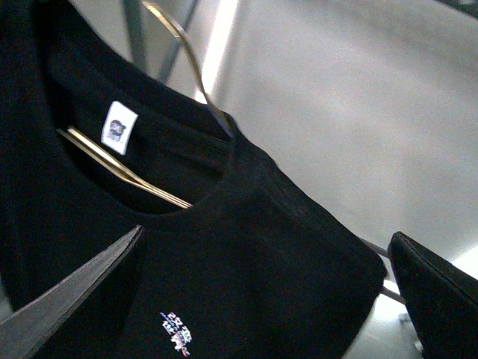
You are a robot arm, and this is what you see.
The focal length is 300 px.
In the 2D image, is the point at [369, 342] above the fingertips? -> no
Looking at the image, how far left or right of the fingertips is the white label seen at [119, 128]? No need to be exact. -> left by 0.08 m
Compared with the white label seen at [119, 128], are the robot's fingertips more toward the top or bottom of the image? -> bottom
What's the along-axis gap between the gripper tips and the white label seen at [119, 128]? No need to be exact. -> 0.10 m
